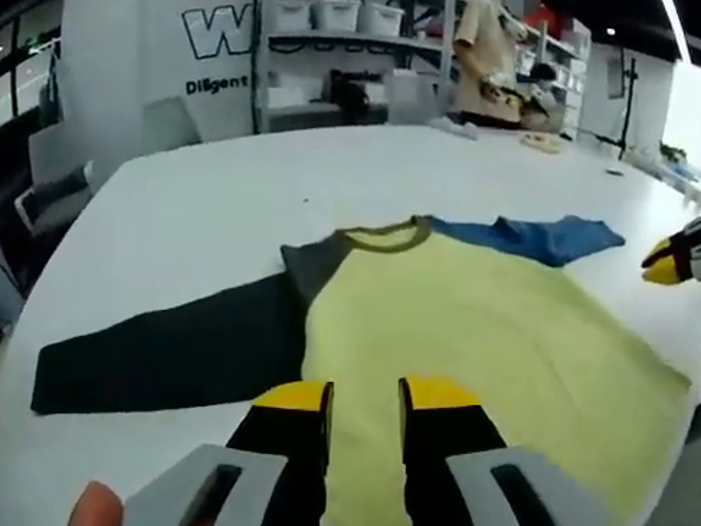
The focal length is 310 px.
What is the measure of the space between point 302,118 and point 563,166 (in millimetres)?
1760

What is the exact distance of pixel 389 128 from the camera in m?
1.049

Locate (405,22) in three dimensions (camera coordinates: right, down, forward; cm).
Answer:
(49.4, -231.4, 225.2)

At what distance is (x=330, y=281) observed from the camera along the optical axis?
31.1 cm

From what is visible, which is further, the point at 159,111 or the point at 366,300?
the point at 159,111

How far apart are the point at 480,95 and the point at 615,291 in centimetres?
129.6

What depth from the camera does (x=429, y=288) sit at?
308mm

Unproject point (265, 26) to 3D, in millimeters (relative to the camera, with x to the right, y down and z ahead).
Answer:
(-563, -1453, 1437)

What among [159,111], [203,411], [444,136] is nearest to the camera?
[203,411]

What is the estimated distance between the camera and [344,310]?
278 millimetres

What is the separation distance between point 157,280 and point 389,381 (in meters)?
0.281

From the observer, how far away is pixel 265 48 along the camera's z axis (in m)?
1.528

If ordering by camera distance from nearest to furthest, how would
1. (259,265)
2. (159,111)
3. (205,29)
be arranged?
1. (259,265)
2. (159,111)
3. (205,29)

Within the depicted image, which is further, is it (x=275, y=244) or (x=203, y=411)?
(x=275, y=244)

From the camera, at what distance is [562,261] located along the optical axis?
0.348m

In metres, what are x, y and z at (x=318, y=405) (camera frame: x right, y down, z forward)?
(-0.011, 0.046, 0.091)

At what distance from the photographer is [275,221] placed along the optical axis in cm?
43.0

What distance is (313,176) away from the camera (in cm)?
58.4

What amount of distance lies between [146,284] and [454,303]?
1.131 ft

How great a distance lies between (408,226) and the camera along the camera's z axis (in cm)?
41.3

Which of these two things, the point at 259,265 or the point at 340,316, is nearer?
the point at 340,316

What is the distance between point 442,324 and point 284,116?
6.814ft

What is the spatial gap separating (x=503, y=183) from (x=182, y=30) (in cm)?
253.3
